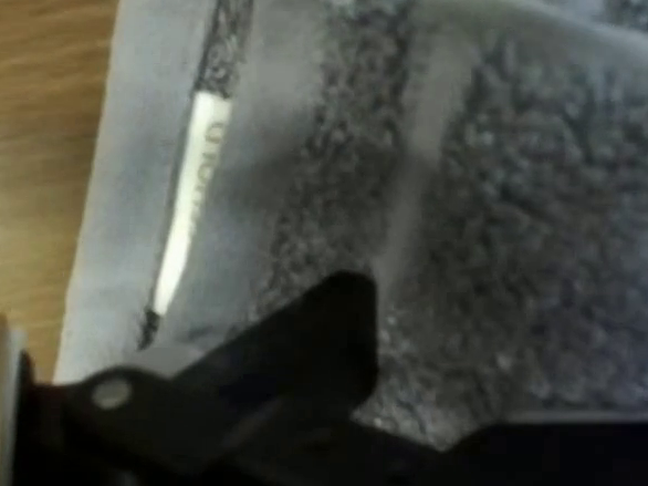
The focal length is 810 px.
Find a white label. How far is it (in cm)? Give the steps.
Location: (210, 109)
Opposite edges: (163, 313), (214, 95)
Apparent size = √((214 − 163)² + (313 − 95)²) = 224 px
True size ≈ 4.6 cm
Distance from the camera = focal length × true size ÷ apparent size = 810 × 4.6 ÷ 224 = 16.6 cm
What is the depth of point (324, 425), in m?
0.09
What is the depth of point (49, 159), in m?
0.17
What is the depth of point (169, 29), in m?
0.15
